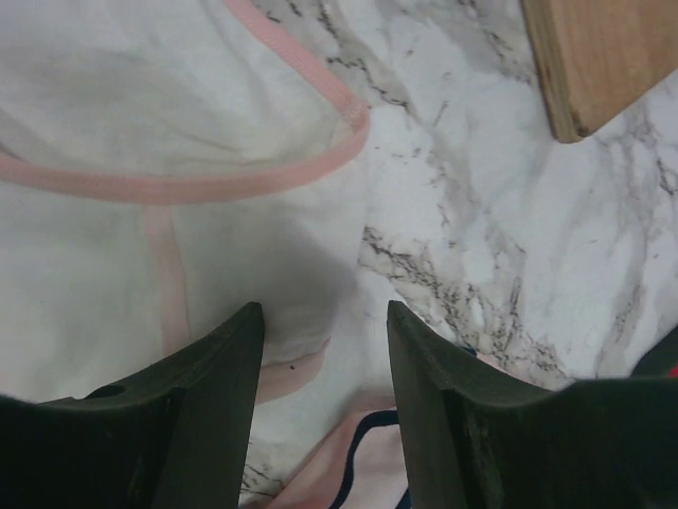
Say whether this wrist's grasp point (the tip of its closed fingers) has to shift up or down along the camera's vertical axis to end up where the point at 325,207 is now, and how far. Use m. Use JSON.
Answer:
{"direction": "up", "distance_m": 0.038}

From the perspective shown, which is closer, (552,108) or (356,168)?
(356,168)

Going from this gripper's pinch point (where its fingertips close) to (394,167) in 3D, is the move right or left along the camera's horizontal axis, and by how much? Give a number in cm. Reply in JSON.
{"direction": "right", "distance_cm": 2.7}

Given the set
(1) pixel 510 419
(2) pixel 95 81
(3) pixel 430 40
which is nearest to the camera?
(1) pixel 510 419

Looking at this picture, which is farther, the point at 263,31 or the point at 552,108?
the point at 552,108

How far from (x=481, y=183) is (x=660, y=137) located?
0.395ft

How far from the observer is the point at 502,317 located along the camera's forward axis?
214 mm

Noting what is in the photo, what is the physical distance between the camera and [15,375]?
0.433ft

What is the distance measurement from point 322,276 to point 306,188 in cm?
3.5

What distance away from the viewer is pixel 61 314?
13.2 cm

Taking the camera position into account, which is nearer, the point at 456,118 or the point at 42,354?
the point at 42,354

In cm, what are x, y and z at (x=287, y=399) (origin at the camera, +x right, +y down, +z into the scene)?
(-2.3, 6.1, 17.6)

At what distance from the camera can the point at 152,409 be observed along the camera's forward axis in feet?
0.199

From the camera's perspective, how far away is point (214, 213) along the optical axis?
0.141 m

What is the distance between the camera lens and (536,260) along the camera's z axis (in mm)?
211

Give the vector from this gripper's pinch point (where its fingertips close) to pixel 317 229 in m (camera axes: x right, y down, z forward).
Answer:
(-0.003, -0.030, 0.009)

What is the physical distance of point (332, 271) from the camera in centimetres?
16.5

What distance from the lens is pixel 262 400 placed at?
17.1 centimetres

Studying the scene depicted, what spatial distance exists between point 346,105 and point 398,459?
163 millimetres

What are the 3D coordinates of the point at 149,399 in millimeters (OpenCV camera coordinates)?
(-31, 23, 67)

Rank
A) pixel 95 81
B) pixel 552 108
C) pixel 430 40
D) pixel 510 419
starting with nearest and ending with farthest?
pixel 510 419 → pixel 95 81 → pixel 430 40 → pixel 552 108

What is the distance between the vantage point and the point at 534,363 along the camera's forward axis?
0.776 ft

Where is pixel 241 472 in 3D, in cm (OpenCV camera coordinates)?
(-2.7, 5.7, 10.9)

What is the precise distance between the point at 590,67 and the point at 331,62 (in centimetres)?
11.1

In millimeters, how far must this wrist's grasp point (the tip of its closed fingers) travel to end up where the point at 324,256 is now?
24
